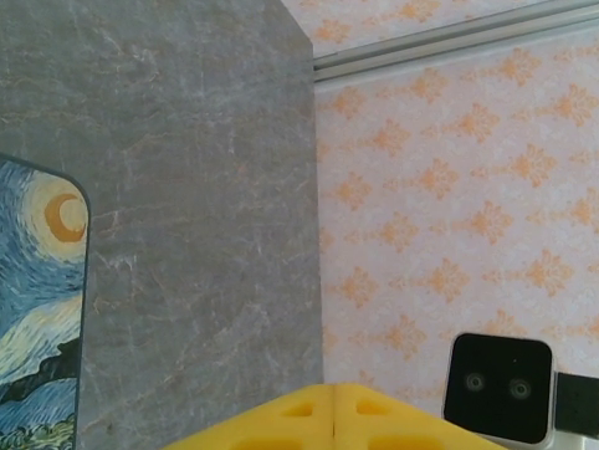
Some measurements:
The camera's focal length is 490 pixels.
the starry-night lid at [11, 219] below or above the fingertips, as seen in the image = Above.
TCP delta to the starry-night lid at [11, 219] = 11.3 centimeters to the left, 0.0 centimeters up, 8.4 centimeters forward.
